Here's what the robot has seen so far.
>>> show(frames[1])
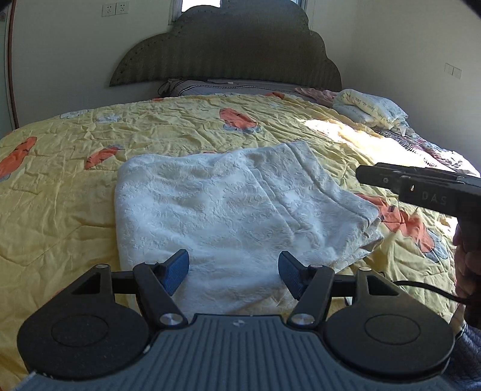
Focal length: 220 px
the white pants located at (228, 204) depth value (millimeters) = 243
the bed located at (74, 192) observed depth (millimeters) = 262
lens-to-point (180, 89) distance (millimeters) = 1099
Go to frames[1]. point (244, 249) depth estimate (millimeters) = 193
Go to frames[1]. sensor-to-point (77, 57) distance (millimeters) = 903
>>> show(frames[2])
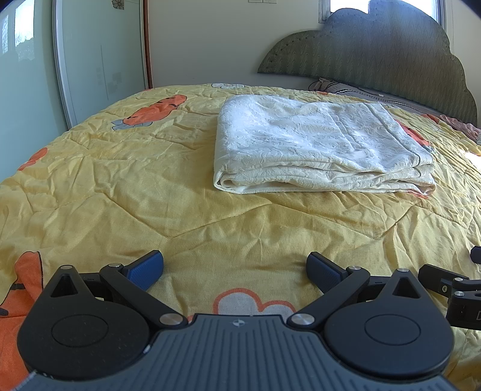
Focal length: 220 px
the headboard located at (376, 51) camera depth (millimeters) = 1018
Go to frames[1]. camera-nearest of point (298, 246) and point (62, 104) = point (298, 246)
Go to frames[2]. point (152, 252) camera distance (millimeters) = 131
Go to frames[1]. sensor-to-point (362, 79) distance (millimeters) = 1776
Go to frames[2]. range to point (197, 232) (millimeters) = 166
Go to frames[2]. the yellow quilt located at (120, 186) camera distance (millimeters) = 207
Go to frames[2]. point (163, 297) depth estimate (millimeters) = 122
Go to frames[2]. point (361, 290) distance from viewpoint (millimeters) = 78
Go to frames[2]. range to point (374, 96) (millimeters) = 975
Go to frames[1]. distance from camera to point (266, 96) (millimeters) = 929
